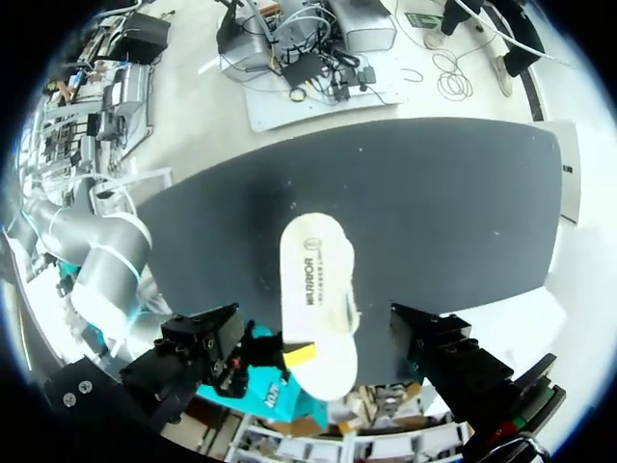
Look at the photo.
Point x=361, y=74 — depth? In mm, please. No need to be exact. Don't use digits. Six hundred seventy-four millimetres.
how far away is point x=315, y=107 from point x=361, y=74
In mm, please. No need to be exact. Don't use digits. Two hundred seventy-three millimetres.
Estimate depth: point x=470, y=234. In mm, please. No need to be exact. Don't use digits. Two hundred eighty-eight millimetres.
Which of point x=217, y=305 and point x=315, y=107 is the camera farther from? Point x=315, y=107.
